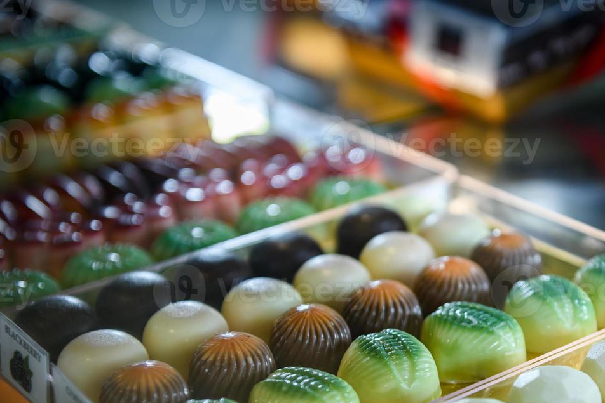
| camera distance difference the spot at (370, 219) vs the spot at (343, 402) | 114 mm. |
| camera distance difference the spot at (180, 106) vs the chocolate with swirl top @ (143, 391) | 247 mm. |
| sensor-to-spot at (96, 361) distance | 454 mm. |
